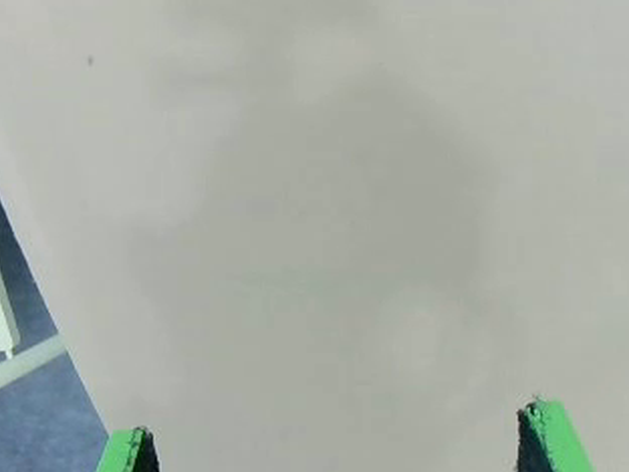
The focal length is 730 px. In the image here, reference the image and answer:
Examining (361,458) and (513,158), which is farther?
(361,458)

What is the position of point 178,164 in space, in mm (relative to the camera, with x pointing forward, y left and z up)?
(315, 60, 31)

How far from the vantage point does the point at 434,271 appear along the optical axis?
1.012 ft

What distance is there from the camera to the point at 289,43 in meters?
0.290

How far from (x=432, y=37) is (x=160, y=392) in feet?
0.699

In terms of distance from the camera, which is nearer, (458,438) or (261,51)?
(261,51)

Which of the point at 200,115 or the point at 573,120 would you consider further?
the point at 200,115

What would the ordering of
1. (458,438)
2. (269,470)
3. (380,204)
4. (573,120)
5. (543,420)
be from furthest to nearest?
(269,470) → (458,438) → (380,204) → (573,120) → (543,420)

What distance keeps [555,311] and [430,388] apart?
0.067m

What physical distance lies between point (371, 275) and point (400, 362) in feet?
0.143

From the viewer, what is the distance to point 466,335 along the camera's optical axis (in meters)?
0.314

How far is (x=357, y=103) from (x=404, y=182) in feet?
0.123

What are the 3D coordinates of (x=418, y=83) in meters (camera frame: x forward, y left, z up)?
(0.285, -0.041, 0.061)

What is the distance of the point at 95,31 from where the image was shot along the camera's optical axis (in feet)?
0.997

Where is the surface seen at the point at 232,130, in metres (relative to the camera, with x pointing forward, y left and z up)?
(0.306, 0.035, 0.045)

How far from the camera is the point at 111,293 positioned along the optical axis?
0.342 metres

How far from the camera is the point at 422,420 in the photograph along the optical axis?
1.087 feet

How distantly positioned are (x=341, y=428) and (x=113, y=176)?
159 millimetres

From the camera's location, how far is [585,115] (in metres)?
0.276

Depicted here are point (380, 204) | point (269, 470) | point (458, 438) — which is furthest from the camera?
point (269, 470)

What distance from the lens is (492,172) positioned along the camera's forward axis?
0.290 metres

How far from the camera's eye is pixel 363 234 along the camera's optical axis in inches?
12.18

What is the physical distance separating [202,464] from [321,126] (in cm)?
18.7
